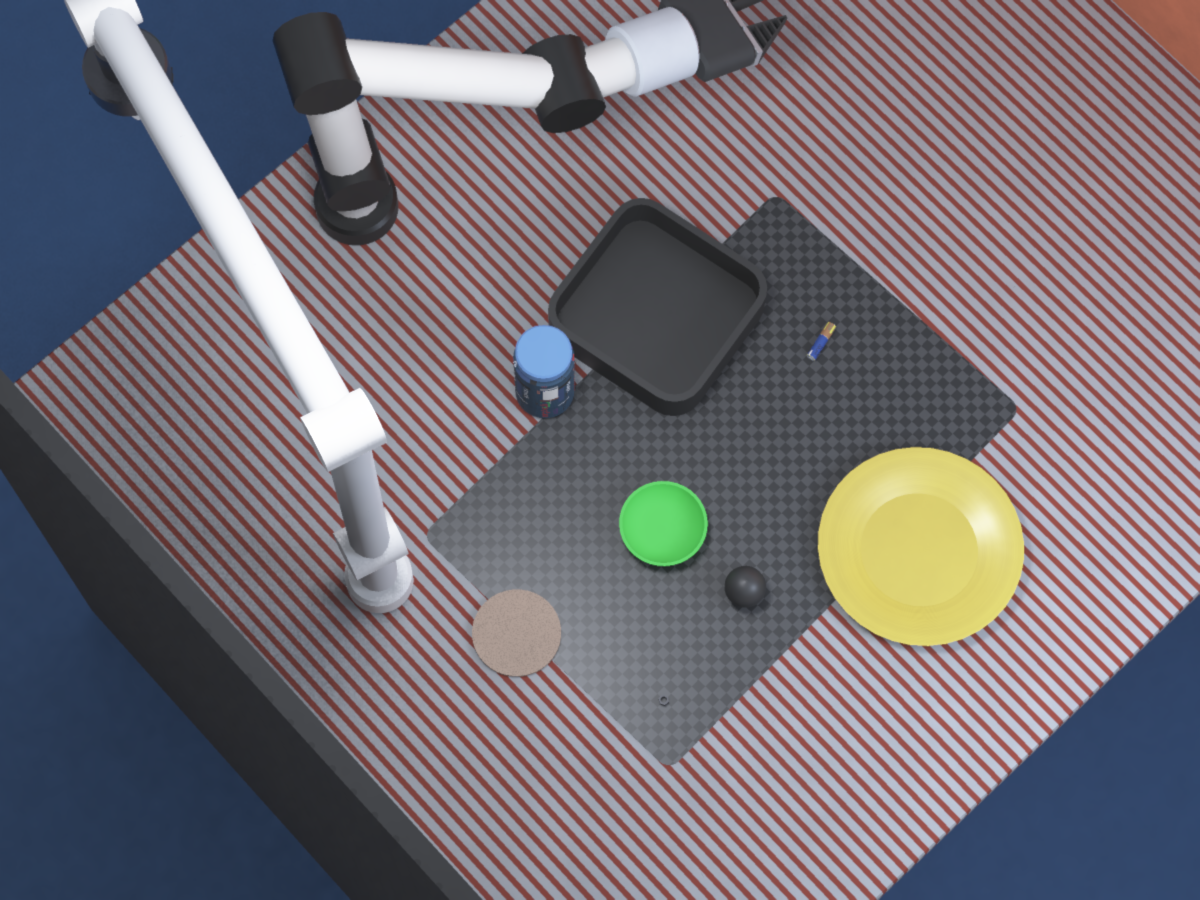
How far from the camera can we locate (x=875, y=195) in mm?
3020

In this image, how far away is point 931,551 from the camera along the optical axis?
2.893 m

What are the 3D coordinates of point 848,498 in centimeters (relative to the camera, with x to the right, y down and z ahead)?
(25.7, 5.0, 289.9)

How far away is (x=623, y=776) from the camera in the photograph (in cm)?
282.3

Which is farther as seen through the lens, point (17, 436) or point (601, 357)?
point (601, 357)

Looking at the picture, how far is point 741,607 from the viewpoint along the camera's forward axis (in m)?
2.877

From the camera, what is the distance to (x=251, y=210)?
9.871 feet

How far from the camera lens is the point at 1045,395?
9.684ft

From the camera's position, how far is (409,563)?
2.856 meters

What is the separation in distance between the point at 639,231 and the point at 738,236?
106 mm

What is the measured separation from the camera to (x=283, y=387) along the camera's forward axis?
2.947 metres

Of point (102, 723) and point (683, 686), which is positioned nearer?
point (683, 686)

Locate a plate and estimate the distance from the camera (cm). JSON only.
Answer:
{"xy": [921, 546], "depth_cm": 289.4}

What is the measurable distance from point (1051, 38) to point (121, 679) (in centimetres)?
148.7

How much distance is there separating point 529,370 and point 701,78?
0.341 m

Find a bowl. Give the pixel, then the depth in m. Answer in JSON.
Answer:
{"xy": [663, 523], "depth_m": 2.900}

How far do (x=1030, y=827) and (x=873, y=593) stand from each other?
882 millimetres

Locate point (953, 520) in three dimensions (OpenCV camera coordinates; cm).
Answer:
(36.6, 7.3, 290.3)

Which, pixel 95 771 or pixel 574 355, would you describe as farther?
pixel 95 771
